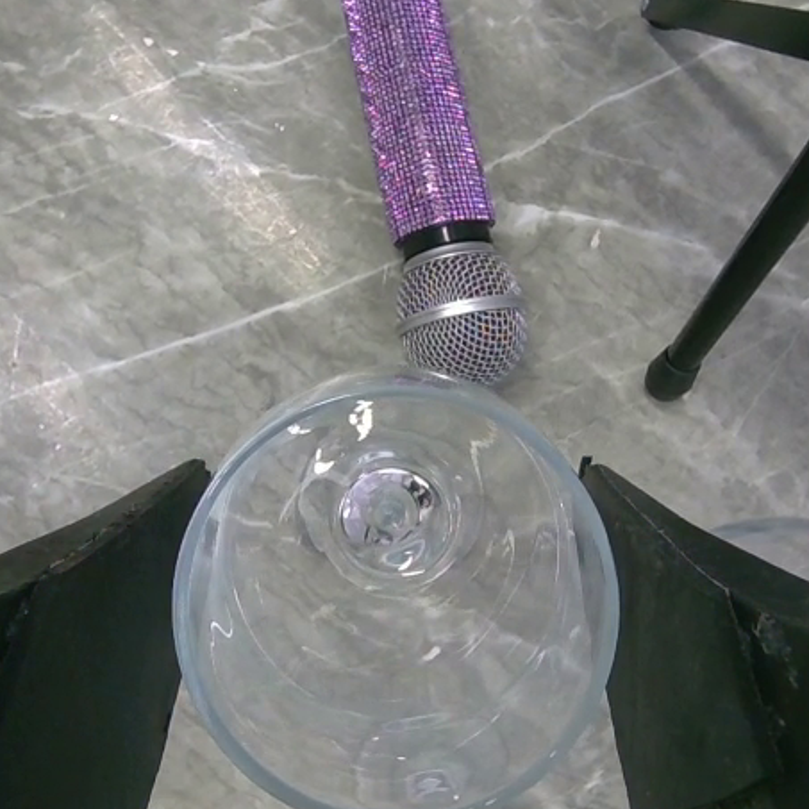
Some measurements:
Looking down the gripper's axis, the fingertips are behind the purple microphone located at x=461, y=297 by 4.2 inches.
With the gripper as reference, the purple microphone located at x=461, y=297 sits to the right.
